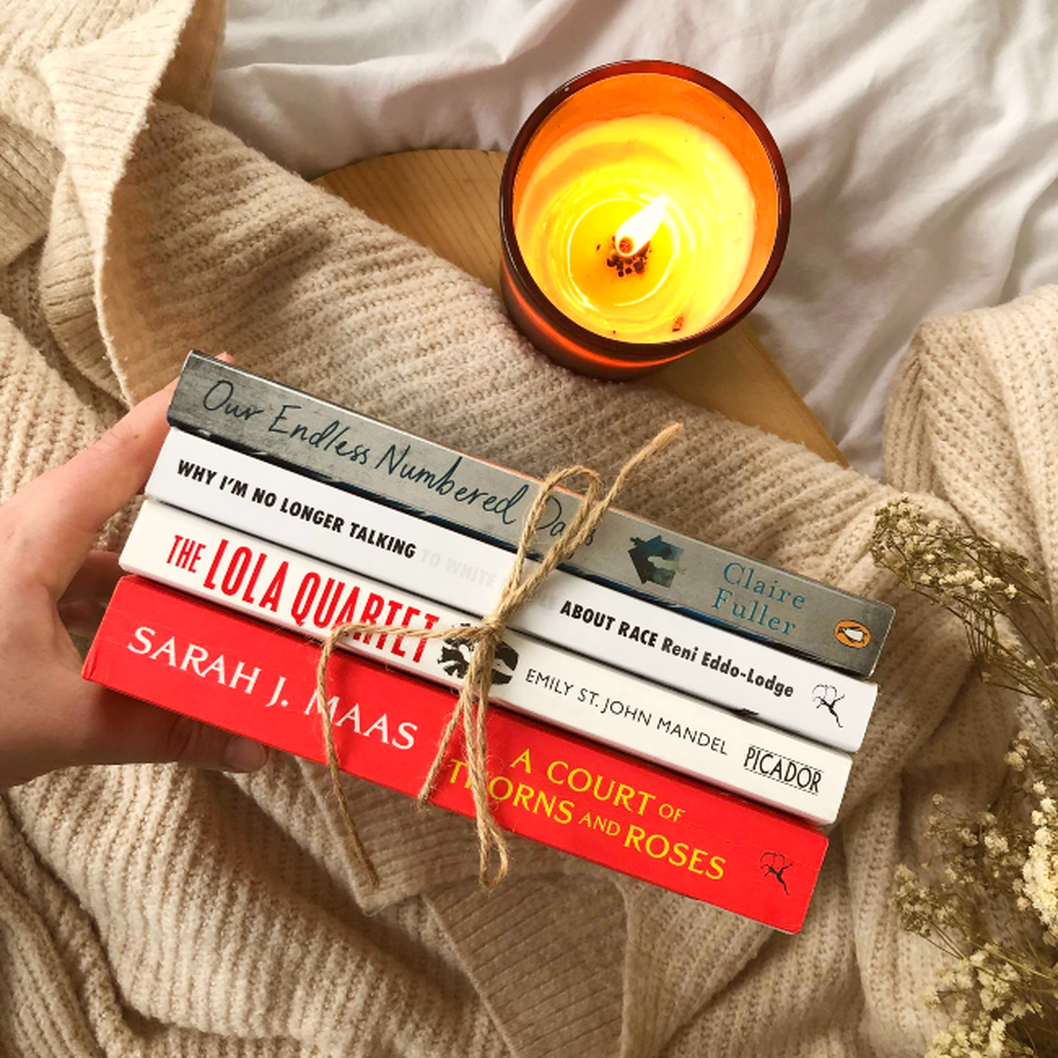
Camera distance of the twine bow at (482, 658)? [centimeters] Roughly 30.9 cm from the viewpoint.
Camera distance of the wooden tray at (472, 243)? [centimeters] Roughly 42.6 cm from the viewpoint.
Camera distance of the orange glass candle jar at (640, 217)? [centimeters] Roughly 38.0 cm from the viewpoint.
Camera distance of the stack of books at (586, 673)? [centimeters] Roughly 31.8 cm from the viewpoint.
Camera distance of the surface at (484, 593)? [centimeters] Roughly 31.7 cm from the viewpoint.
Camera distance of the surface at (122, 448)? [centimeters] Roughly 35.2 cm from the viewpoint.
